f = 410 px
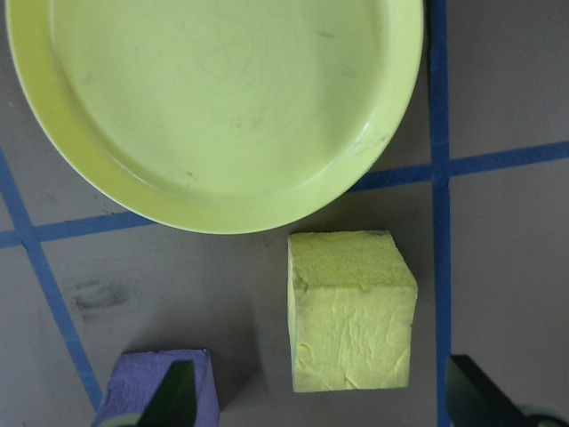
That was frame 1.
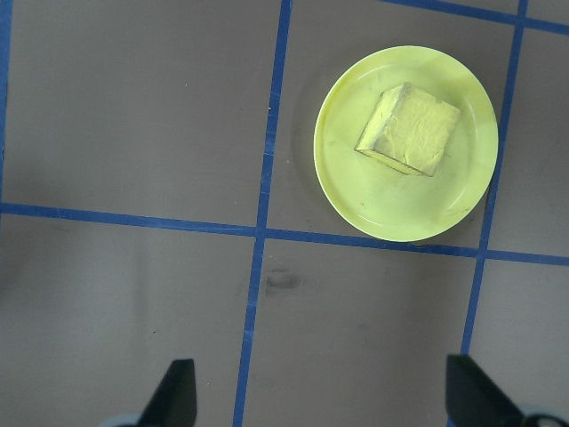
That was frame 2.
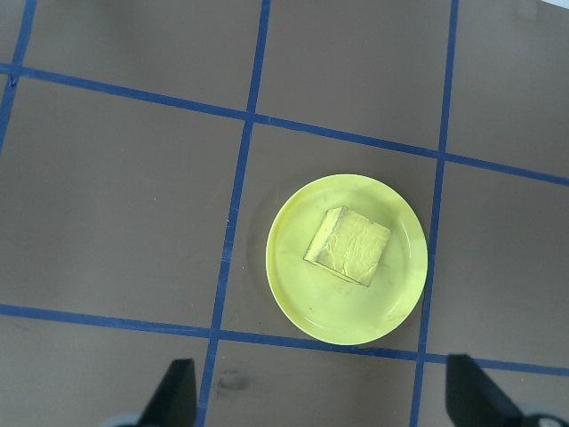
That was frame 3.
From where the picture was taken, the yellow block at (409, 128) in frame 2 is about 34.6 cm away.
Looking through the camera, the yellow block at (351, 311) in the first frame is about 19.0 cm away.
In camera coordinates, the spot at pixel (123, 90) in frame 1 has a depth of 20.5 cm.
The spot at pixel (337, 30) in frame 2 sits 38.8 cm from the camera.
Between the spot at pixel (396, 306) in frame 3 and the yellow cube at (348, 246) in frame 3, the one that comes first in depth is the yellow cube at (348, 246) in frame 3.
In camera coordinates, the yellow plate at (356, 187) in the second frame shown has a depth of 40.6 cm.
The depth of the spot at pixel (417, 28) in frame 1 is 18.9 cm.
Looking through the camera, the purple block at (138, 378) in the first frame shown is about 24.5 cm away.
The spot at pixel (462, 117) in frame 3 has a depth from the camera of 50.6 cm.
